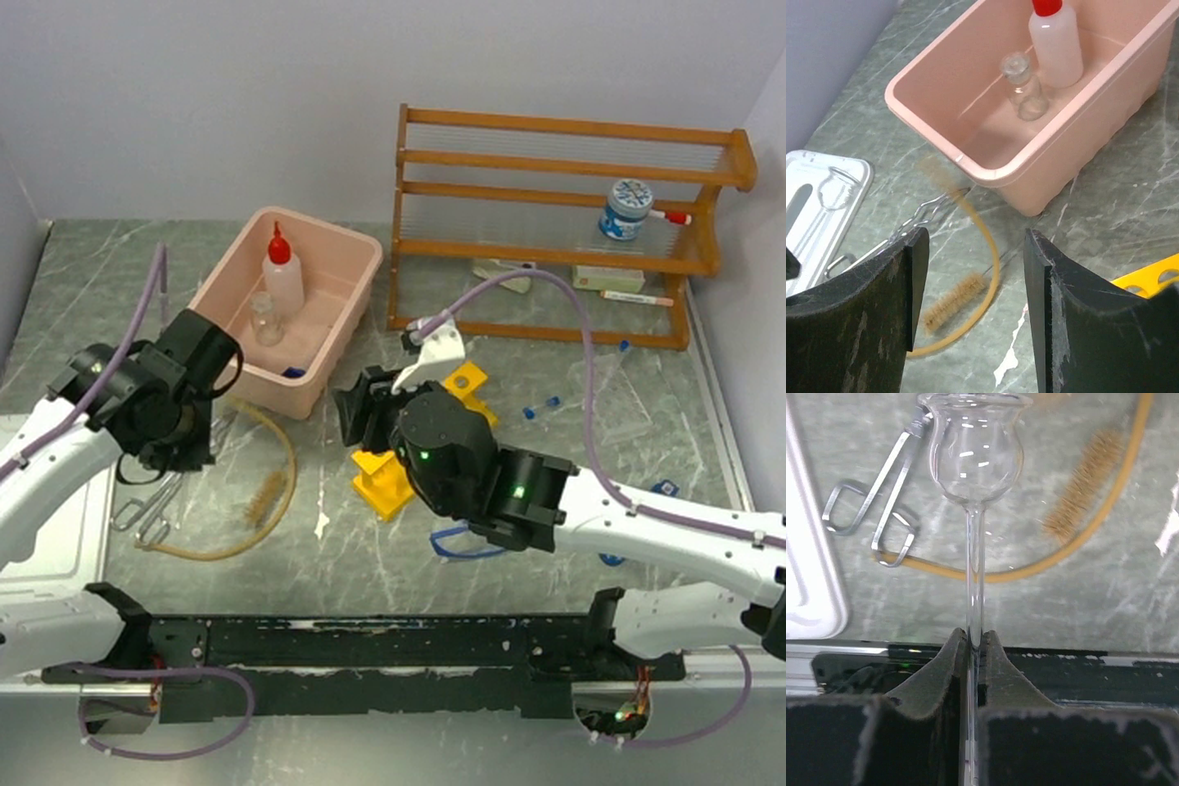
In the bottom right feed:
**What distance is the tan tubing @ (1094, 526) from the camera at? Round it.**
about 29 cm

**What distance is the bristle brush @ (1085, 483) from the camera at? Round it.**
about 28 cm

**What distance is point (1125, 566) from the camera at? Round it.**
about 31 cm

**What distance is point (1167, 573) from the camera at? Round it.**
about 31 cm

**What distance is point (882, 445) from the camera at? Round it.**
about 28 cm

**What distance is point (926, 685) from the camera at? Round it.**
about 9 cm

